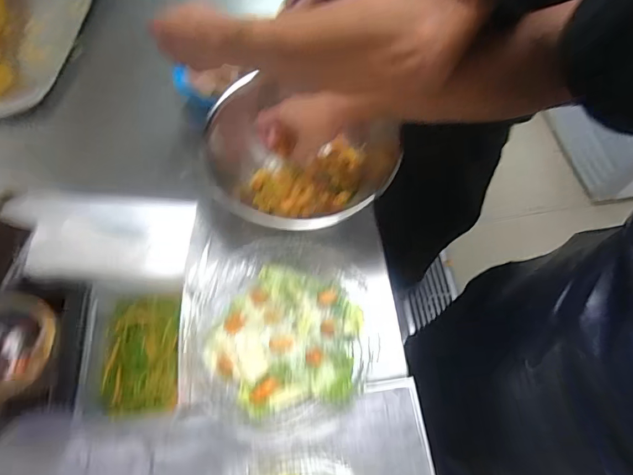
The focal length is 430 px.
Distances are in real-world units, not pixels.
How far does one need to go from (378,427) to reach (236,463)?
7.12 inches

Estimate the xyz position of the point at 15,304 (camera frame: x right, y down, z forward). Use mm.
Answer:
(-348, 78, 508)

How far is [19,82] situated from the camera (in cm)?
78.3

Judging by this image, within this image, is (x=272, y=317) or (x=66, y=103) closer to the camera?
(x=272, y=317)

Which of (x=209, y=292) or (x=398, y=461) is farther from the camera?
(x=209, y=292)

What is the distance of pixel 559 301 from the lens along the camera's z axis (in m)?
0.375

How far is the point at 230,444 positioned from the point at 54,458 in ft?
0.630

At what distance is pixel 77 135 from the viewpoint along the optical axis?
856 millimetres

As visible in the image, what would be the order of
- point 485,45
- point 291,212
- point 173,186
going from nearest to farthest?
1. point 485,45
2. point 291,212
3. point 173,186

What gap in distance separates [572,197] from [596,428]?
5.025 feet

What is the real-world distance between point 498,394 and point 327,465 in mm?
215

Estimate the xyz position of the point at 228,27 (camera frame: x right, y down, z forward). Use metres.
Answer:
(-0.090, -0.213, 0.455)

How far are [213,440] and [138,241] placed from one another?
0.267m

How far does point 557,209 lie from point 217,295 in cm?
150.7

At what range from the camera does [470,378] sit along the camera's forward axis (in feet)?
2.011

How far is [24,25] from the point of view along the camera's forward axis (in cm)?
90.1

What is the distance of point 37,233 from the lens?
548mm

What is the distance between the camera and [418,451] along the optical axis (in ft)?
1.642

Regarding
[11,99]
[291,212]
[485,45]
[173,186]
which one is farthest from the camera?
[11,99]

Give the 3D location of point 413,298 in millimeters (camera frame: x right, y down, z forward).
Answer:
(347, 220, 1541)

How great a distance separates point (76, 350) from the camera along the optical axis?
1.803ft

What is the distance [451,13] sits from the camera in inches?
13.73
